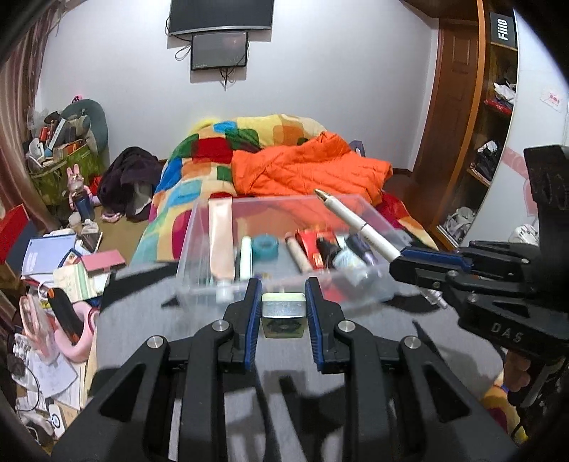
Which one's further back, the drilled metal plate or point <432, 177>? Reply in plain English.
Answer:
No drilled metal plate in view, so I can't say.
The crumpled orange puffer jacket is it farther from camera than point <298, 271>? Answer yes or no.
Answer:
yes
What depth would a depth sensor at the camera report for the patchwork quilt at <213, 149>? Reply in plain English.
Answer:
The depth of the patchwork quilt at <213, 149> is 75.5 centimeters.
